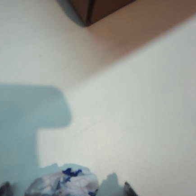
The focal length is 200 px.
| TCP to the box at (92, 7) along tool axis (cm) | 5.6 |
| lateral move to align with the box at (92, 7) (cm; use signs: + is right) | +1.2 |
